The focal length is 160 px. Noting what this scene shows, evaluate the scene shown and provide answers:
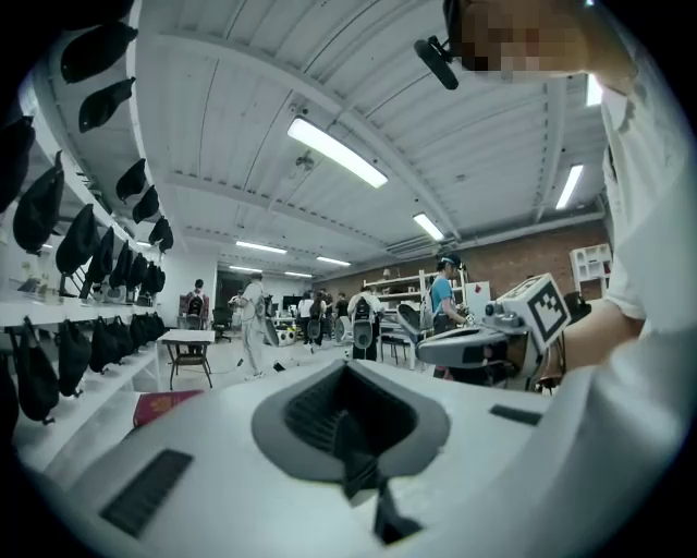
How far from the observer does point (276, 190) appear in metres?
2.266

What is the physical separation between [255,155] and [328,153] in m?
1.039

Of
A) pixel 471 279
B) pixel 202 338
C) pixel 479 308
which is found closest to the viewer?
pixel 202 338

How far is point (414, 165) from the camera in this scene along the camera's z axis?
1.811 meters

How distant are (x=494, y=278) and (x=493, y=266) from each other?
281 millimetres

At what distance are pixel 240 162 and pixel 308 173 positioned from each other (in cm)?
93.7

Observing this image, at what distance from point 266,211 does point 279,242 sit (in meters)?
1.719

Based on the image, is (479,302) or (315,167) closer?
(315,167)

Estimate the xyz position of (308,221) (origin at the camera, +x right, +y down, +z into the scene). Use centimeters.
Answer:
(-71.9, -106.8, 295.1)

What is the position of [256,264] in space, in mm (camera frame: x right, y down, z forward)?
(-2916, -459, 4893)

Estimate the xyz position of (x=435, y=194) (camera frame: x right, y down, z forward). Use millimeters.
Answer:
(1441, -1378, 2332)

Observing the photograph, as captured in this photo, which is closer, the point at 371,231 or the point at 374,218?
the point at 374,218

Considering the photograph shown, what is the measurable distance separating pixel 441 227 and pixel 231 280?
6.230 metres

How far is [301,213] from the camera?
285.4 cm

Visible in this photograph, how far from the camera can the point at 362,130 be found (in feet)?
3.952

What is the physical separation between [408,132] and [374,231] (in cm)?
246.7

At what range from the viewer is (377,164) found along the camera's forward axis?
1845 millimetres

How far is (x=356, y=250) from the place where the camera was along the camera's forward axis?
4714mm

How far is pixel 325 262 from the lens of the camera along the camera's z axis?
5065 millimetres

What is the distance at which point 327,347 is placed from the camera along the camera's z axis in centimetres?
392.9

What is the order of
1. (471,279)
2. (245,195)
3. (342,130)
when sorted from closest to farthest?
(342,130), (245,195), (471,279)

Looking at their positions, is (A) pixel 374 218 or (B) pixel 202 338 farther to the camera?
(A) pixel 374 218

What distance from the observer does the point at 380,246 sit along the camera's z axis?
4.325 metres
